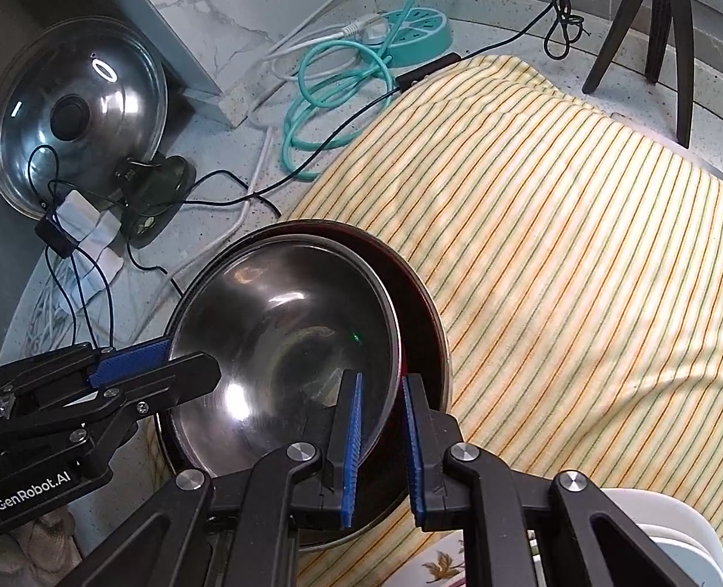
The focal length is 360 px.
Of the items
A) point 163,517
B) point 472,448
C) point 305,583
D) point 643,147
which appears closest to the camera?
point 163,517

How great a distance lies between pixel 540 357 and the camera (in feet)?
0.540

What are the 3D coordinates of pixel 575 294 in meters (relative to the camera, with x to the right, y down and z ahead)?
(0.115, 0.000, 0.168)

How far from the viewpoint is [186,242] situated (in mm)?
347

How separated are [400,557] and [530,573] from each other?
0.473ft

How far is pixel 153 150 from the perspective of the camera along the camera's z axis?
433 millimetres

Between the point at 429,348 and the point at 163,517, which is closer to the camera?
the point at 163,517

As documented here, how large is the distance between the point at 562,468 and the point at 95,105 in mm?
624

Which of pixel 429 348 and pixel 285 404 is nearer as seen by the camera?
pixel 429 348

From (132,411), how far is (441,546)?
0.455 feet

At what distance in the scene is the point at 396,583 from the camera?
0.125 m

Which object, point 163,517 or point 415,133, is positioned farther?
point 415,133

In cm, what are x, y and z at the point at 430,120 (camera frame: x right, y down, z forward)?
(5.2, -13.3, 25.0)

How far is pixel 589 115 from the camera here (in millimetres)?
210

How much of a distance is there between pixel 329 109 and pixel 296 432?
32.7cm

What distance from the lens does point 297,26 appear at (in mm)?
376

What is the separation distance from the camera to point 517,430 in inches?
6.15

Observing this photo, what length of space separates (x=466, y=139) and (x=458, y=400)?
0.178m

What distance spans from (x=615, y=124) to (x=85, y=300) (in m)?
0.593

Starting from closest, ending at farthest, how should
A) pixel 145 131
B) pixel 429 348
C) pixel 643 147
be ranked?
pixel 429 348 < pixel 643 147 < pixel 145 131

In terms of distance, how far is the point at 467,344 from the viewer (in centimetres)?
18.3

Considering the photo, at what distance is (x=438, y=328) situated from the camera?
12.2 cm

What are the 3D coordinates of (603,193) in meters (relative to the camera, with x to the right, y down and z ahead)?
(0.152, -0.064, 0.183)
